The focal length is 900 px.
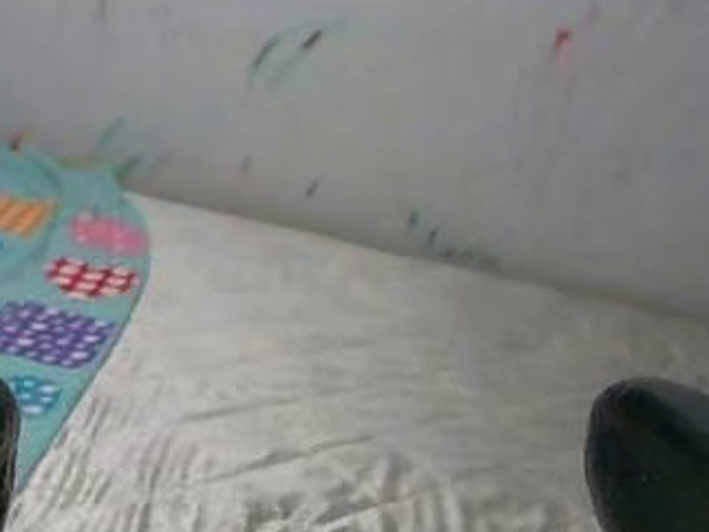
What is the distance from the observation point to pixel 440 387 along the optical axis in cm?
108.1

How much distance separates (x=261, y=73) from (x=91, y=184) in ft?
1.097

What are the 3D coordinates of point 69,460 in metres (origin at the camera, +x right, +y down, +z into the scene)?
(-0.251, 0.171, 0.755)

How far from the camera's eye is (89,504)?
702 millimetres

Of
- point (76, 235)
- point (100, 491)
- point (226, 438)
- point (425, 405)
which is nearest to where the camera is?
point (100, 491)

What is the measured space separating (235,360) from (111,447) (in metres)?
0.250

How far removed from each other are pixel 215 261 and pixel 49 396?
0.490m

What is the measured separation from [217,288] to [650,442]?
1137mm

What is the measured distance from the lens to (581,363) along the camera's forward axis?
4.188 feet

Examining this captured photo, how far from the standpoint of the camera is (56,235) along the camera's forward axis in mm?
1217

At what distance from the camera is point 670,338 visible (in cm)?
146.7

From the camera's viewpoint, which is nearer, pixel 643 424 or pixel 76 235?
pixel 643 424

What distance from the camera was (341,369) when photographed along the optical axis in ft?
3.480

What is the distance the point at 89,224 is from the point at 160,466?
60.7 cm

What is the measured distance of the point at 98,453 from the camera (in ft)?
2.538

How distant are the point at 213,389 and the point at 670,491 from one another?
87.5 cm

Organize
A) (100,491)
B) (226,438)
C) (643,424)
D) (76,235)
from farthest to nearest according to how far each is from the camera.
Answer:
(76,235) → (226,438) → (100,491) → (643,424)

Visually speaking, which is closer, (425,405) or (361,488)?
(361,488)

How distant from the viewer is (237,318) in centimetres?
112.7

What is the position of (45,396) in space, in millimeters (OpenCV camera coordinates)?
(-302, 126, 839)

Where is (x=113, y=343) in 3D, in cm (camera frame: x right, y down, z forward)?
(-27.1, 8.7, 98.2)

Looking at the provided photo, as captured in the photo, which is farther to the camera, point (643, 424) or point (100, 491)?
point (100, 491)

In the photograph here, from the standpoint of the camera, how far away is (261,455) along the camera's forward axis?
0.837m
